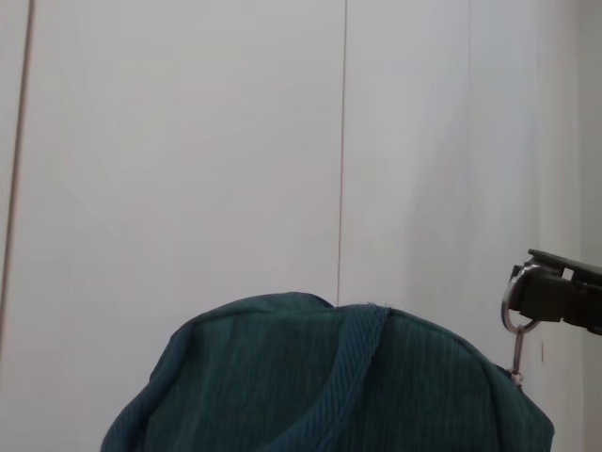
[INFO] camera-to-point (x=513, y=15) distance: 1.068 meters
[INFO] camera-to-point (x=419, y=129) distance: 0.779 meters
[INFO] camera-to-point (x=40, y=246) distance: 0.382 meters
